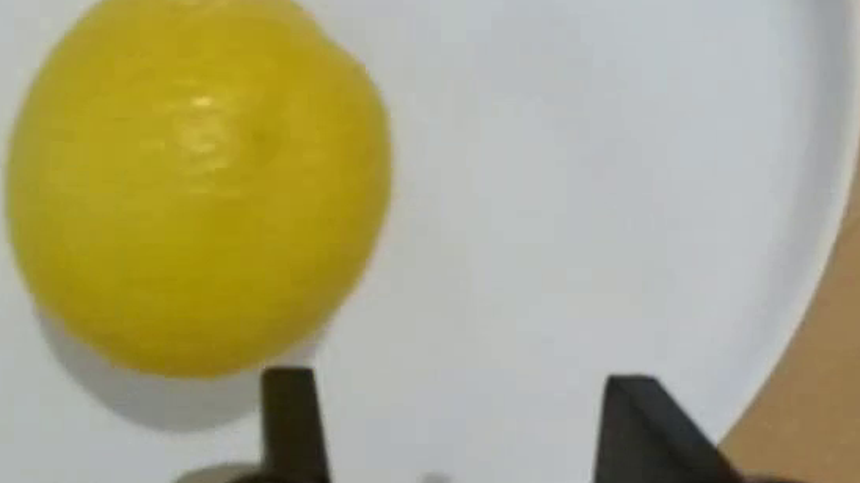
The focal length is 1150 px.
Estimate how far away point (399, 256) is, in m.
0.255
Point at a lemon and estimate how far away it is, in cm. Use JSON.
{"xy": [198, 154], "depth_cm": 18.2}
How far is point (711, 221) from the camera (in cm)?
25.4
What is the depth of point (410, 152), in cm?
24.4
